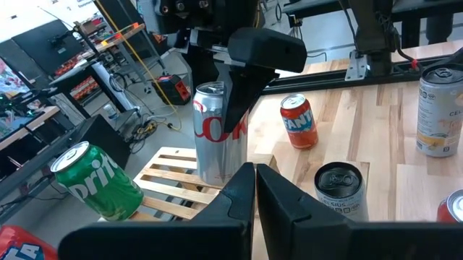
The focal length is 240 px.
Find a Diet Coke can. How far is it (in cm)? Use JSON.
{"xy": [221, 146], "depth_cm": 26.0}
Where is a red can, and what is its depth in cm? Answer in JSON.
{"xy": [294, 110], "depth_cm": 49.1}
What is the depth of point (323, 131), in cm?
57.6
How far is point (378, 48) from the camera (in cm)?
55.2
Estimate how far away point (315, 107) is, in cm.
65.6
